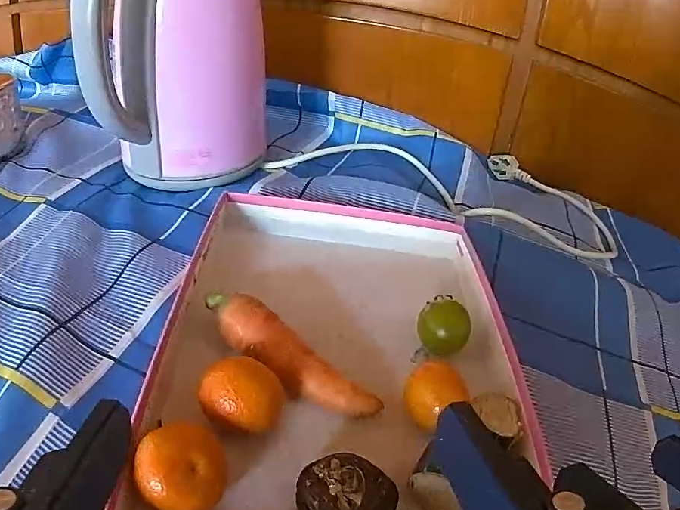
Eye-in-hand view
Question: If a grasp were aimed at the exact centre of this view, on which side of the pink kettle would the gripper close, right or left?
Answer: Right.

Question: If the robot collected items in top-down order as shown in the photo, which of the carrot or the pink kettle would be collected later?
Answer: The carrot.

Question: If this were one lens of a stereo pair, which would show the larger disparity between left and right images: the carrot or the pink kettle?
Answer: The carrot.

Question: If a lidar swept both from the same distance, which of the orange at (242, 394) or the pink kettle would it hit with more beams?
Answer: The pink kettle.

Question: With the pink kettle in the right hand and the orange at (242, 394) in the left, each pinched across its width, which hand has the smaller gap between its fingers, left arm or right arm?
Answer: Left arm.

